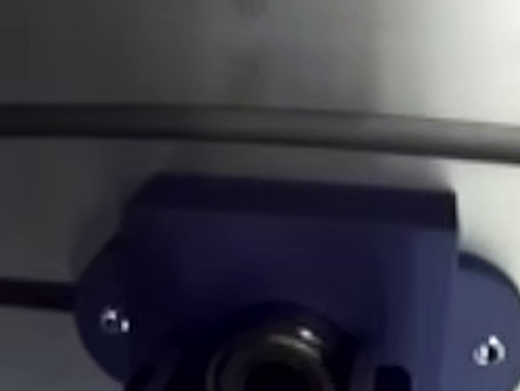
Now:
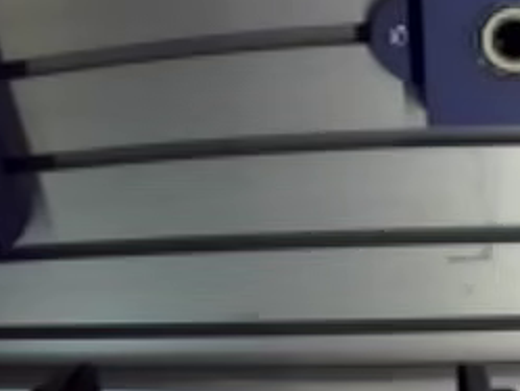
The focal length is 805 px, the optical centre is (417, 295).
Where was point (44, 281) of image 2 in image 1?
out of view
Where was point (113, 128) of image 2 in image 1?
out of view
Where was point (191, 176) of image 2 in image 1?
out of view
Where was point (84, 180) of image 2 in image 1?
out of view
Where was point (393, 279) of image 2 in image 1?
out of view
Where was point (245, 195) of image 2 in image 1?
out of view
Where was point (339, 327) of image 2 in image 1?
out of view
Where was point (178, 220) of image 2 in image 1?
out of view
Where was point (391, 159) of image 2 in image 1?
out of view
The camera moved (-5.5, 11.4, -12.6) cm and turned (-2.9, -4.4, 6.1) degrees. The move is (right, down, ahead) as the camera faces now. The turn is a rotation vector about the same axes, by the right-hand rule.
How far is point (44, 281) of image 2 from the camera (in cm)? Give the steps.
Match in image 1: out of view, so can't triangulate
Estimated depth ≈ 40.4 cm
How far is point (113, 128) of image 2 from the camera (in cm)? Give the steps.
Match in image 1: out of view, so can't triangulate
Estimated depth ≈ 36.1 cm
